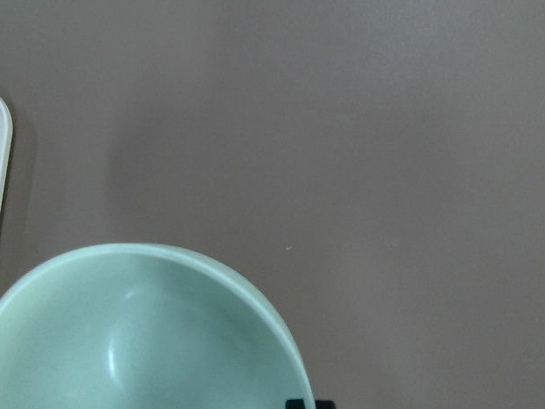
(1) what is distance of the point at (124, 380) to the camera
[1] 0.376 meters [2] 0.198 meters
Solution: 2
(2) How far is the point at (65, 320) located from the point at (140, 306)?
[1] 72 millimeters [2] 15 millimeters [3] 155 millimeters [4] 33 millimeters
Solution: 4
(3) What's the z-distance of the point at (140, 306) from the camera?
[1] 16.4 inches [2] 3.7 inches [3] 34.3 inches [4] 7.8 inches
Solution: 4
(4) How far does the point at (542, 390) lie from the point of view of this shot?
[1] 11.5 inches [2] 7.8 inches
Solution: 1
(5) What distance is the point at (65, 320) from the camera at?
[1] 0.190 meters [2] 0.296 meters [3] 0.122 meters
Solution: 1
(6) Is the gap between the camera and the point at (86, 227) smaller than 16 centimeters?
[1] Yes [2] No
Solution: 2
